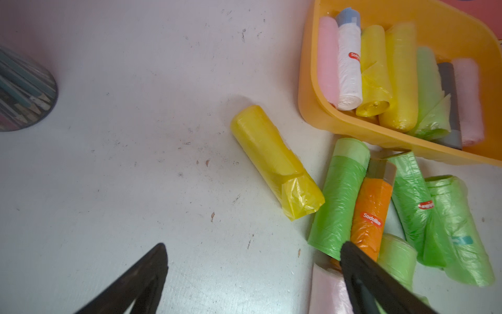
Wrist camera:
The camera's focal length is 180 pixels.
the yellow roll @ [277, 163] width: 45 millimetres.
the yellow roll @ [277, 163] end-to-end length: 137 millimetres.
distance from the yellow roll @ [277, 163] to the orange roll @ [372, 215]: 138 millimetres.
the orange roll @ [372, 215] camera range: 219 millimetres.
